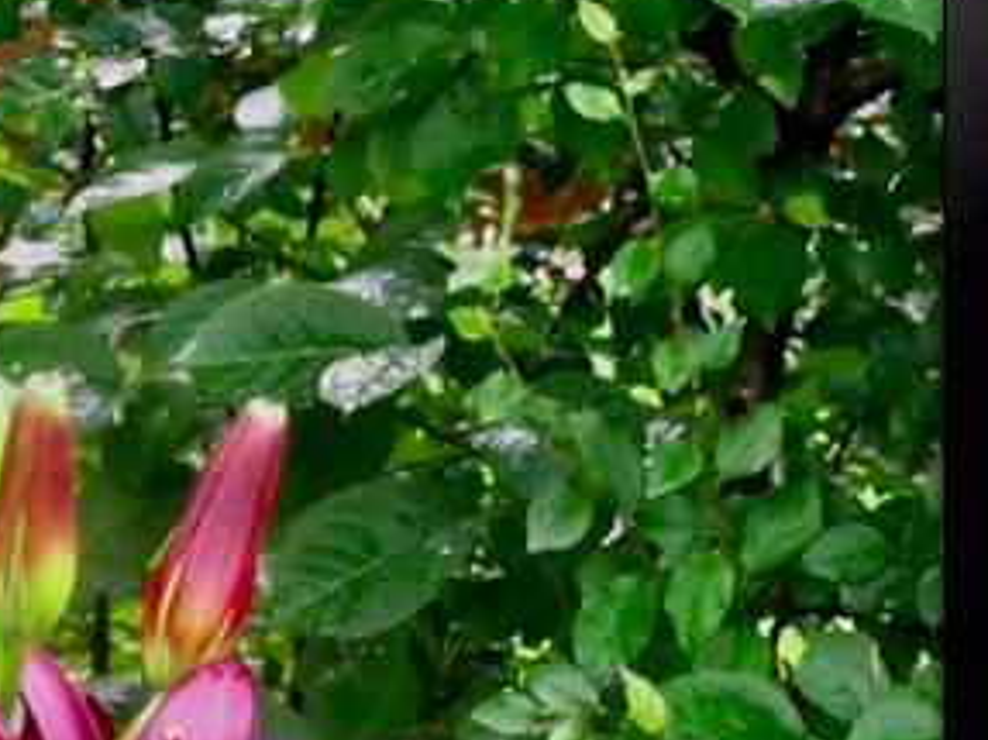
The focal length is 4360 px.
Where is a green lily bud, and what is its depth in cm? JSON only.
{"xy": [29, 521], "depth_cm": 91.9}
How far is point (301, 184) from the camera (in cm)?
139.8
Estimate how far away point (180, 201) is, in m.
1.38
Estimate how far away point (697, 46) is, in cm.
136.2
